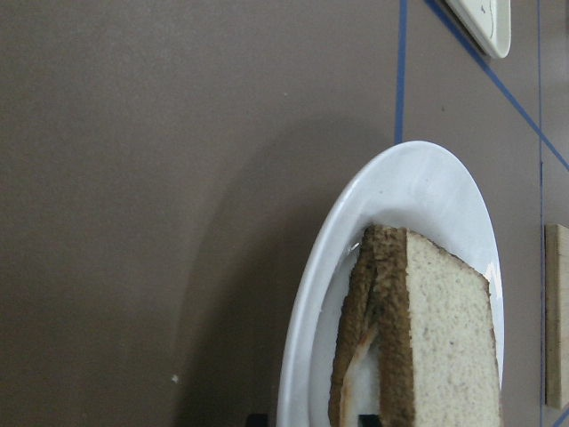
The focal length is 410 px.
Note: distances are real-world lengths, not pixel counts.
The estimated distance from the point at (68,310) to the point at (340,332) is 4.4 inches.
Comparing the point at (219,166) with the point at (86,395), the object at greater depth is the point at (219,166).
Given the point at (68,310) and the point at (327,253), the farther one from the lens is the point at (327,253).
The nearer to the camera, of the point at (184,380) and the point at (340,332), is the point at (184,380).
The point at (182,330) appears at a camera distance of 5.6 inches.
